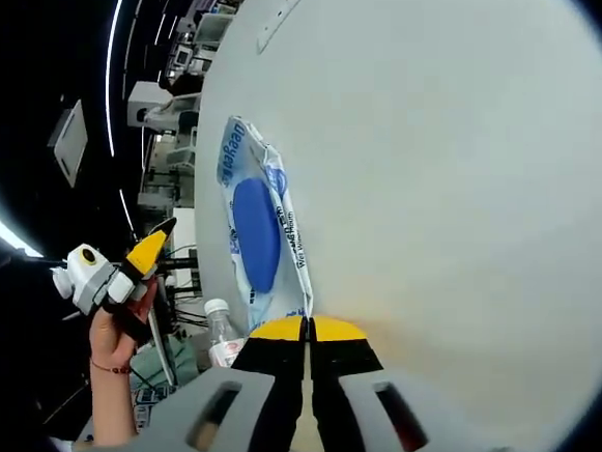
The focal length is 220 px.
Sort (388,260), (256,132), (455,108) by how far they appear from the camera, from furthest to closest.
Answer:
(256,132)
(388,260)
(455,108)

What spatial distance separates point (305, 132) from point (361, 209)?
0.074 metres

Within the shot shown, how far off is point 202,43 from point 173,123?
145.1 cm

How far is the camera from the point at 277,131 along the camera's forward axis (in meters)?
0.176

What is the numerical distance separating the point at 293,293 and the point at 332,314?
1.24 inches

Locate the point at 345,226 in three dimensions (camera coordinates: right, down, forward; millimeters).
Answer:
(24, 0, 115)

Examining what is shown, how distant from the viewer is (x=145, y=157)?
13.547 ft

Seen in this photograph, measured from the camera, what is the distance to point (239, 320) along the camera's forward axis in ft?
0.816

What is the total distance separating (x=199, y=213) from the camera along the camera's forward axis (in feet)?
1.612

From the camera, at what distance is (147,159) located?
4.166 m

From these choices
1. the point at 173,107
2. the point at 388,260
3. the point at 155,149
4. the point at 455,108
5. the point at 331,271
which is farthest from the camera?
the point at 155,149

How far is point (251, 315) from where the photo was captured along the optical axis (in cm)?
19.1

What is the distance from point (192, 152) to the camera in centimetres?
264.1

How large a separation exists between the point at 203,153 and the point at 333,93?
458 millimetres

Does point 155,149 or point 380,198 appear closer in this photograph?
point 380,198

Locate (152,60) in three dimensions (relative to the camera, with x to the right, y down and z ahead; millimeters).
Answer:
(-2448, -2672, 2156)

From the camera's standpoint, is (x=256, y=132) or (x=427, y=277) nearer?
(x=427, y=277)

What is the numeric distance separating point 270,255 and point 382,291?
91 mm

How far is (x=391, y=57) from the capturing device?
8.1 centimetres

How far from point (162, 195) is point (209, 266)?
5.346 m

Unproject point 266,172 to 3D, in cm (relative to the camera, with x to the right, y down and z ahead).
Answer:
(-2.4, -3.7, 14.9)

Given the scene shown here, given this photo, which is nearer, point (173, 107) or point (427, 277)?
point (427, 277)

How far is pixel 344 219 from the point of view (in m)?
0.115
